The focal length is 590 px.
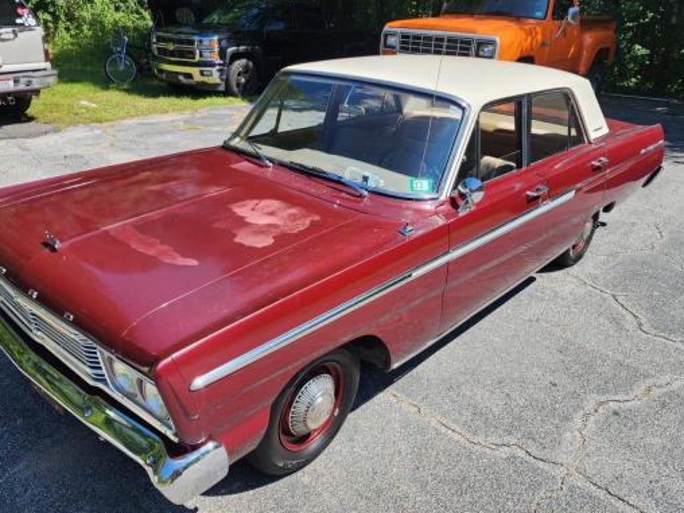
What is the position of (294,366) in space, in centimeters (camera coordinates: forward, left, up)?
(243, 20, -46)

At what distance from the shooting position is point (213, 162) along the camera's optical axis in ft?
11.9

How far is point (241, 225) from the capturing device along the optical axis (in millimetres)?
2795

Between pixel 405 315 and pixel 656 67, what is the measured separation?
14.5 meters

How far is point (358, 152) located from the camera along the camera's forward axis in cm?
337

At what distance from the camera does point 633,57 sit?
1470 centimetres

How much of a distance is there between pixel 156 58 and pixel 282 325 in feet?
34.1

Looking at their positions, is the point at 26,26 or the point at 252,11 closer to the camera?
the point at 26,26

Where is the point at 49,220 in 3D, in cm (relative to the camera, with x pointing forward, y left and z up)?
(274, 140, 17)

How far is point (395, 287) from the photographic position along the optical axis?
9.26 feet

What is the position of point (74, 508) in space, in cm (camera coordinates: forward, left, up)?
(253, 119, -112)

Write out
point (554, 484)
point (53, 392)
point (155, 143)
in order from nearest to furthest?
point (53, 392)
point (554, 484)
point (155, 143)

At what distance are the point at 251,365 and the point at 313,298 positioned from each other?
38 cm

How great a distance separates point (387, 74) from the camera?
3.54 m

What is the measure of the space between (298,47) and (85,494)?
11293 mm

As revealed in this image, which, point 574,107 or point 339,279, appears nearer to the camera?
point 339,279

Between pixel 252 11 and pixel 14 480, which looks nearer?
pixel 14 480

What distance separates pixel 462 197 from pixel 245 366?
157 centimetres

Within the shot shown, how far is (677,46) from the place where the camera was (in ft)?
46.7

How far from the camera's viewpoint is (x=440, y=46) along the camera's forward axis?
29.8 ft

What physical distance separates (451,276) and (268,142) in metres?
1.45

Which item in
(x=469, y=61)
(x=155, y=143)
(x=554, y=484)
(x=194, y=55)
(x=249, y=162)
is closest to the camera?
(x=554, y=484)

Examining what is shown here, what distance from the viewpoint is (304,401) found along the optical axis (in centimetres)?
270
